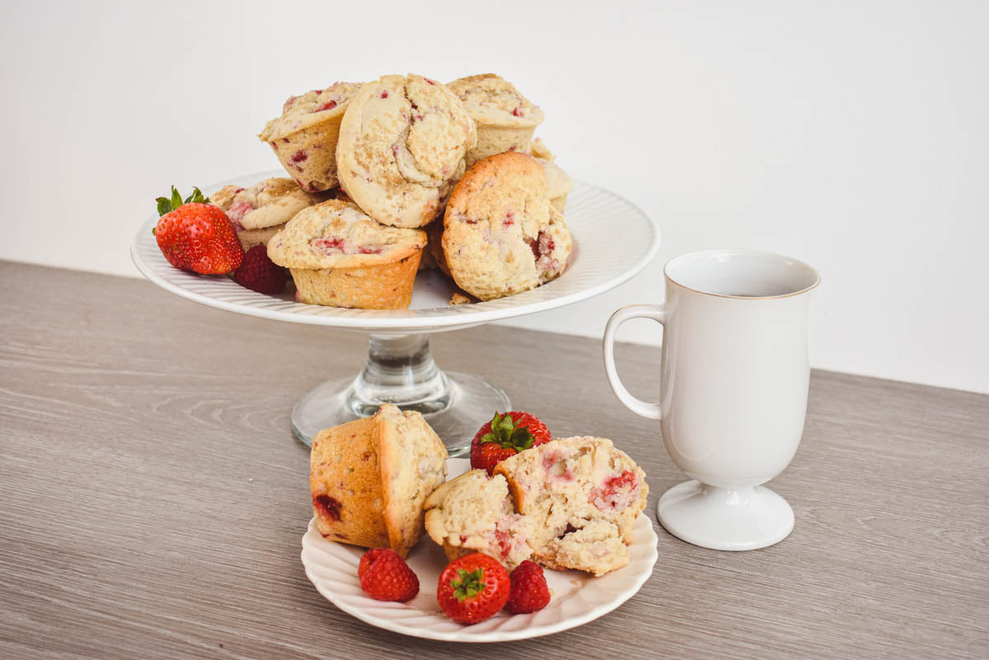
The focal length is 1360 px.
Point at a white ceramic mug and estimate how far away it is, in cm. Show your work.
Position in the image: (728, 388)
Endpoints: (725, 549), (731, 249)
Size in pixels = sqrt((731 - 725)^2 + (549 - 249)^2) = 300 px
Real size ≈ 13.8 cm
Depth = focal length * real size / size in pixels = 1360 * 13.8 / 300 = 62.6 cm
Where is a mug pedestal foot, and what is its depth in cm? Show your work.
Position in the image: (725, 516)
Endpoints: (656, 510), (792, 522)
Size in pixels = sqrt((792 - 656)^2 + (522 - 510)^2) = 137 px
Real size ≈ 6.6 cm
Depth = focal length * real size / size in pixels = 1360 * 6.6 / 137 = 65.5 cm
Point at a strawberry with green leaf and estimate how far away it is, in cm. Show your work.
Position in the image: (197, 234)
Endpoints: (157, 199), (236, 269)
Size in pixels = sqrt((236 - 157)^2 + (269 - 199)^2) = 106 px
Real size ≈ 5.4 cm
Depth = focal length * real size / size in pixels = 1360 * 5.4 / 106 = 69.3 cm
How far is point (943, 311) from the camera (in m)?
0.83
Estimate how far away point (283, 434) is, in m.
0.75
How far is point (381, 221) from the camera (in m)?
0.68
